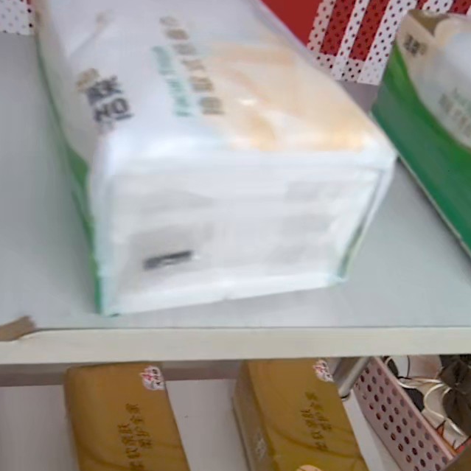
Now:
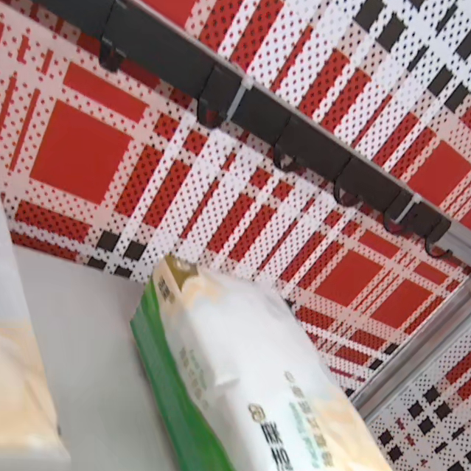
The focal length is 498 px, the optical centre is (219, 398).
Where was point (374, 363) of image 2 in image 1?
out of view
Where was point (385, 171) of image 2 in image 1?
out of view
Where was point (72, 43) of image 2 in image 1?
out of view
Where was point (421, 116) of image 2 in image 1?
out of view
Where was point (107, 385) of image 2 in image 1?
hidden
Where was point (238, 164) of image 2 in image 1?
out of view
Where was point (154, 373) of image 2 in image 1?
[409, 147]
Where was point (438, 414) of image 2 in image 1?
out of view
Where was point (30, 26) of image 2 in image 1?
out of view
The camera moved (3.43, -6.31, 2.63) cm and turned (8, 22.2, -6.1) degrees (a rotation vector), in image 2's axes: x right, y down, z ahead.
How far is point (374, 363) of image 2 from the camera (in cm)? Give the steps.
In image 1: out of view, so can't triangulate
Estimated depth: about 81.4 cm
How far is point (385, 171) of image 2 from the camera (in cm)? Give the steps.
In image 1: out of view, so can't triangulate
Estimated depth: about 51.7 cm
